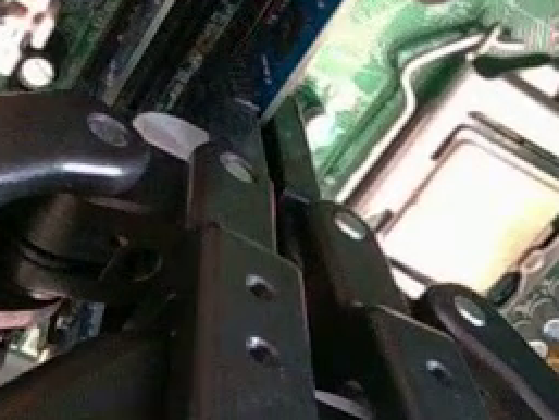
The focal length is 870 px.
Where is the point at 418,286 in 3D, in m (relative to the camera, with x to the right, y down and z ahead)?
(0.031, 0.017, 0.199)

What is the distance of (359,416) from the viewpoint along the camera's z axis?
9.5 cm

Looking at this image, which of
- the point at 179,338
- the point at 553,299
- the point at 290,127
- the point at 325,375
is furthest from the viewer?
the point at 553,299

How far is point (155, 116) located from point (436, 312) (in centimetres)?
5.1

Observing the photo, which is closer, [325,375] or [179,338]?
[179,338]

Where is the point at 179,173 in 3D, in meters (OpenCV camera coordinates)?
(-0.014, -0.005, 0.122)

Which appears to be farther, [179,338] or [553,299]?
[553,299]

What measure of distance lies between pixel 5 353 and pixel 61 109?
0.307ft

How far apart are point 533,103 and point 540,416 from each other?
0.286ft

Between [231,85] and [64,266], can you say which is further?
[231,85]

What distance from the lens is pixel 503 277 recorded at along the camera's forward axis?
20.1cm

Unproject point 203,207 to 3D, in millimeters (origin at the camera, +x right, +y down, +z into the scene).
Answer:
(-10, 0, 109)

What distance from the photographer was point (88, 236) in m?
0.11

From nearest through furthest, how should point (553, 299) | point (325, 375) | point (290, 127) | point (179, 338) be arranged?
point (179, 338) < point (325, 375) < point (290, 127) < point (553, 299)

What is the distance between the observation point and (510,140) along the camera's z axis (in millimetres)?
184

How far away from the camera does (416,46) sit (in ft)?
0.57

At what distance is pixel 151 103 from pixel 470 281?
0.08 m

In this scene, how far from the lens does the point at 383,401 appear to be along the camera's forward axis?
93mm

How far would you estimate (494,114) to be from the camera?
18.0 cm

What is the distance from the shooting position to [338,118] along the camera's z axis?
18.2cm

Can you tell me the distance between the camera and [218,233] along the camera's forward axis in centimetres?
9.9
